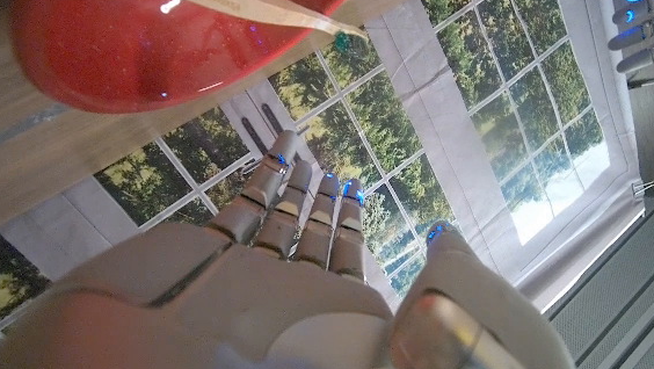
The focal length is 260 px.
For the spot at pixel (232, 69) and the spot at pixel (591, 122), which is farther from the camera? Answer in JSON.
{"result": "spot at pixel (591, 122)"}
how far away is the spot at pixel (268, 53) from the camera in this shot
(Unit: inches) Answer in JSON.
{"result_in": 8.1}
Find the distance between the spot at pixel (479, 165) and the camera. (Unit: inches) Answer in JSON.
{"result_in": 25.2}
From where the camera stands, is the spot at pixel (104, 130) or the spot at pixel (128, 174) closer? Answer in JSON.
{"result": "spot at pixel (104, 130)"}
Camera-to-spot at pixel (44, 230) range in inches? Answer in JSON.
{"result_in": 18.1}
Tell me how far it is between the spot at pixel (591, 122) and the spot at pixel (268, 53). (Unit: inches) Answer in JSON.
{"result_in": 38.1}
